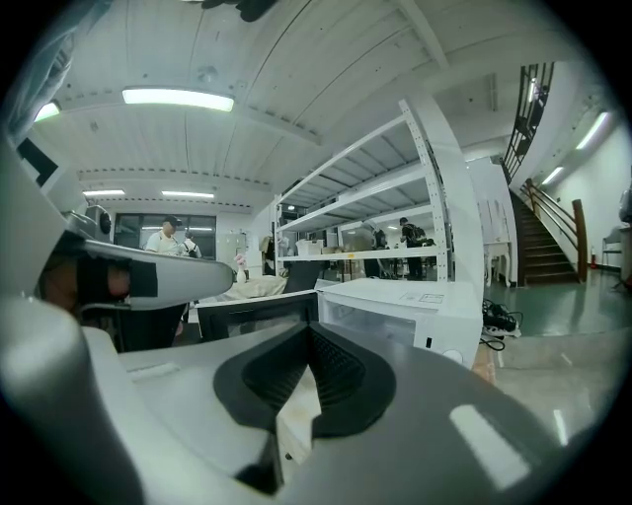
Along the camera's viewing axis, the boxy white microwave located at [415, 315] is 248 millimetres out.
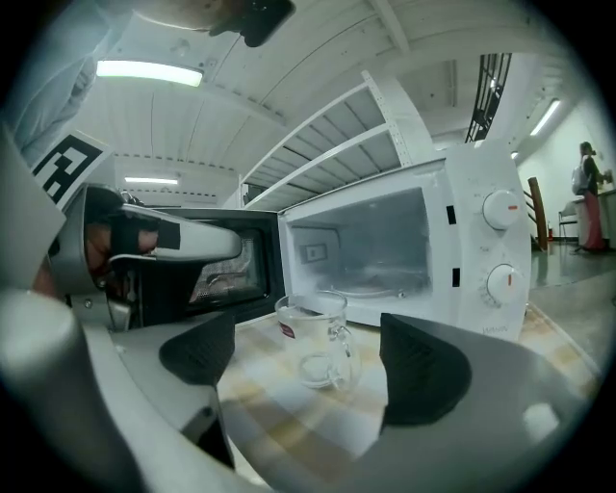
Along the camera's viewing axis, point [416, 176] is 157 millimetres out.
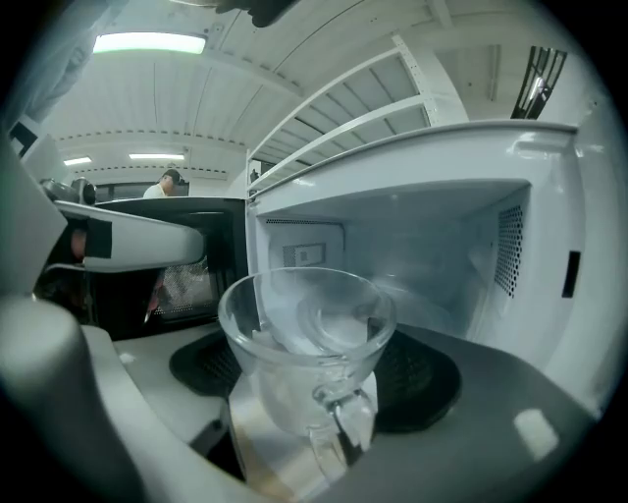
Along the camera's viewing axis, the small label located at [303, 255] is 334 millimetres out.
